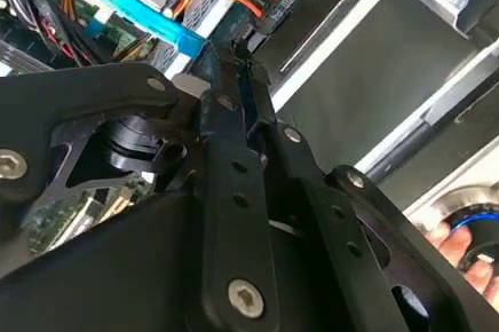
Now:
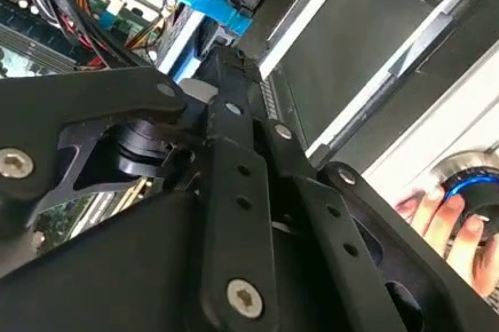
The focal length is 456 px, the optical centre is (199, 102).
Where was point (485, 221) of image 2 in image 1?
[491, 262]
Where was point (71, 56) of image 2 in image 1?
[51, 65]
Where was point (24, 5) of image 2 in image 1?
[3, 5]
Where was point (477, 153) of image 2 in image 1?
[483, 189]
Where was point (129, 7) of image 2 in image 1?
[120, 14]
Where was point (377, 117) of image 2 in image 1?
[403, 169]
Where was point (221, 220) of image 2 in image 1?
on the gripper
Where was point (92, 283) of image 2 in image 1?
on the gripper
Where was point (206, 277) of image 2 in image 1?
on the gripper
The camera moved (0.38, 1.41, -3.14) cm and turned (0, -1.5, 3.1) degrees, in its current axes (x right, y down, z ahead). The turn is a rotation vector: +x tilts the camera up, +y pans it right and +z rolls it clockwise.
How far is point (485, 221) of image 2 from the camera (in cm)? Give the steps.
Match in image 1: (491, 262)
Lens distortion: too large to triangulate
Depth ≈ 39.8 cm
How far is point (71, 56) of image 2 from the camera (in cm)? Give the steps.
Match in image 1: (51, 65)
Lens distortion: small
Corrected for the turn = (51, 65) rotated by (0, 1.5, -3.1) degrees = (62, 73)
Shift in y = 73 − 56 = 17 px
Pixels from centre = 73 − 102 = -29 px
Depth = (focal length × move down − pixels from centre × move ahead) ÷ shift = (456 × 1.41 − (-29) × (-3.14)) ÷ 17 = (642.96 − 91.06) ÷ 17 = 551.9 ÷ 17 = 32.5 cm
